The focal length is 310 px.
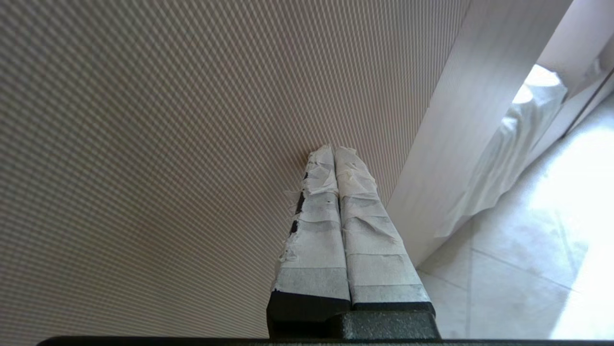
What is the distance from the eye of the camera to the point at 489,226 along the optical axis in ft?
3.925

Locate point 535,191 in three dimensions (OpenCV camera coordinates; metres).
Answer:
(1.095, 0.072, 1.479)

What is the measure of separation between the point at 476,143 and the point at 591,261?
1071 mm

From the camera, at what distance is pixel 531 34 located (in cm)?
38.1

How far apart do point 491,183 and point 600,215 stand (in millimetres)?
932

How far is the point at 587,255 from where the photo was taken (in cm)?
116.4

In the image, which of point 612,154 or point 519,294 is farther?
point 612,154

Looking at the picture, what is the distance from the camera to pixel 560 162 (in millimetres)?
1709

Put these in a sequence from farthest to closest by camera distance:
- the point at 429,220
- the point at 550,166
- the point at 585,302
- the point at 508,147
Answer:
the point at 550,166, the point at 585,302, the point at 508,147, the point at 429,220

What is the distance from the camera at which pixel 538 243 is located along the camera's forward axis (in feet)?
3.837

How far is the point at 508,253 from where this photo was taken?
1.093m

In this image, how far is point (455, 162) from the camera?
19.24 inches

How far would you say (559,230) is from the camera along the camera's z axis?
1.254 m

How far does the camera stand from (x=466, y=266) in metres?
1.009

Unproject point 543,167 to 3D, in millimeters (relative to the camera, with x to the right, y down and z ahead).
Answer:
(1253, -43, 1633)

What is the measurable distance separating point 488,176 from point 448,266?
334 millimetres

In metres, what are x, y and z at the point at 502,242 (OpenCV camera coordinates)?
(0.719, 0.245, 1.135)

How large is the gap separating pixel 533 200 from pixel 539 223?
17.8 cm

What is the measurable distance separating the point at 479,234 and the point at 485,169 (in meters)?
0.491

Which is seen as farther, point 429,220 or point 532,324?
point 532,324

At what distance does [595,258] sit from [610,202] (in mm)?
545

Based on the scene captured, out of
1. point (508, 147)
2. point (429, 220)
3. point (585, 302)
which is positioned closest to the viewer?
point (429, 220)

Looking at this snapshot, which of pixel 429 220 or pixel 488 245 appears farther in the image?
pixel 488 245
